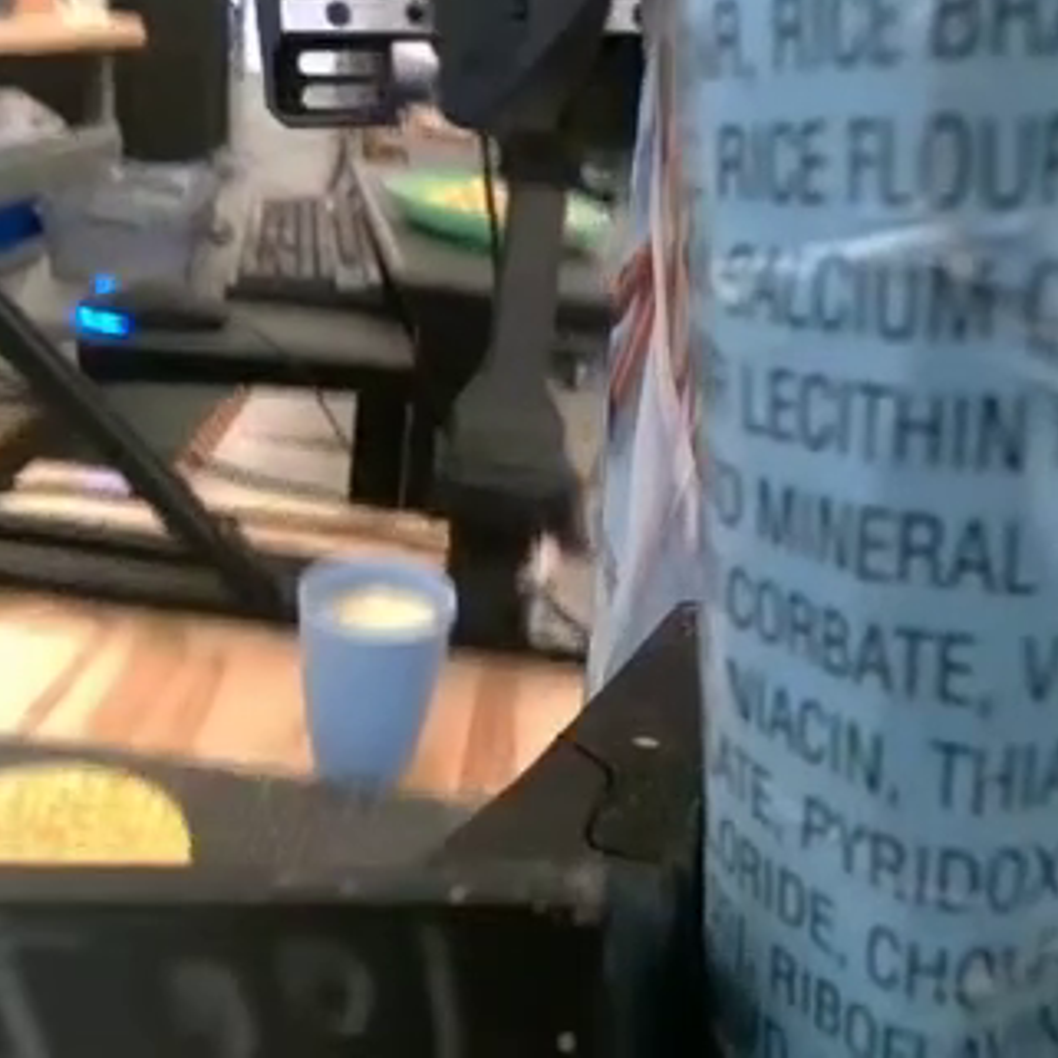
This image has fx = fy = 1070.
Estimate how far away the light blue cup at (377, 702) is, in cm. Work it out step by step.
Physical span ≈ 12.2 cm
Opposite edges: (377, 558), (377, 786)
Apparent span = 786 - 558 = 228 px
Distance from the camera = focal length × physical span / apparent span = 1070 × 12.2 / 228 = 57.3 cm
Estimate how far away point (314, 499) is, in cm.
82.8
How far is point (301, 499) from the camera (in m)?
0.815
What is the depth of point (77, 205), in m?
1.062
